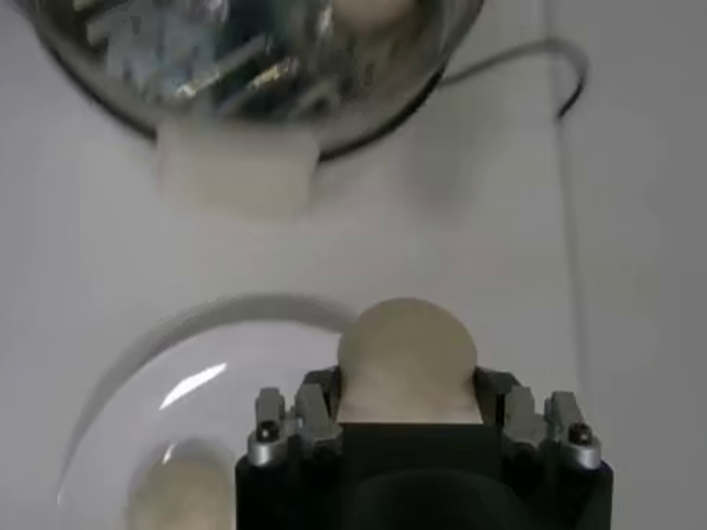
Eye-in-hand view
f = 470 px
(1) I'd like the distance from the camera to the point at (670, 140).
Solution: About 0.405 m
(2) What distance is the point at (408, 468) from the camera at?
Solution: About 0.140 m
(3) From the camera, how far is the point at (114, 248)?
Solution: About 0.438 m
